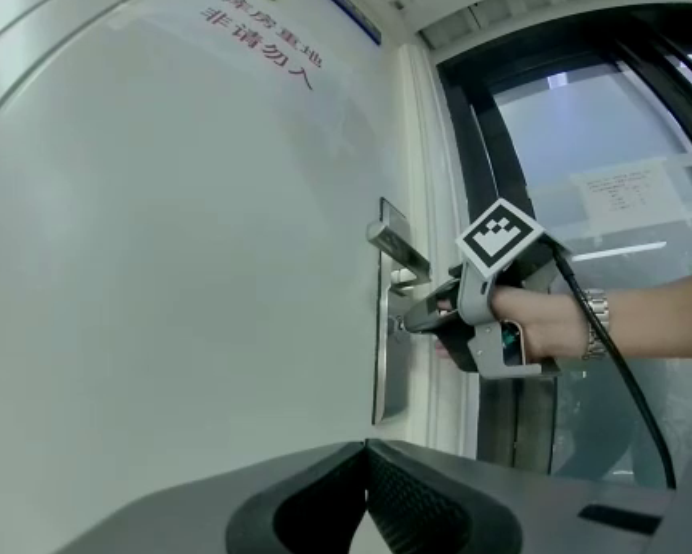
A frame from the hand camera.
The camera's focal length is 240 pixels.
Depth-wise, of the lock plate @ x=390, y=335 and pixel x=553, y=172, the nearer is the lock plate @ x=390, y=335.
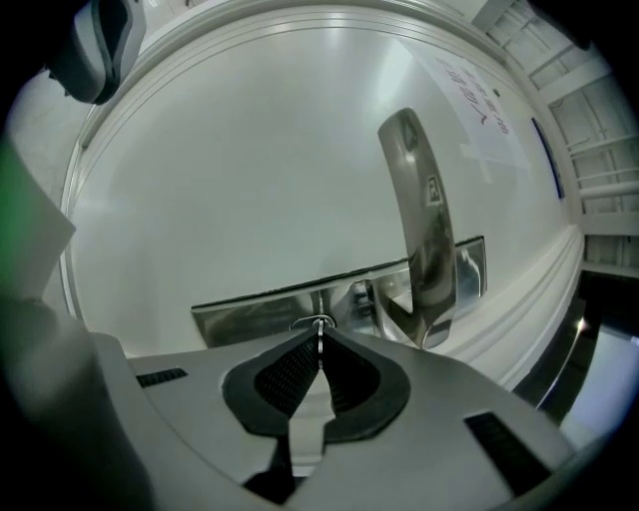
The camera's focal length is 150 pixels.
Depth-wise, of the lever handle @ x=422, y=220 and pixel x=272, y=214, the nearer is the lever handle @ x=422, y=220.
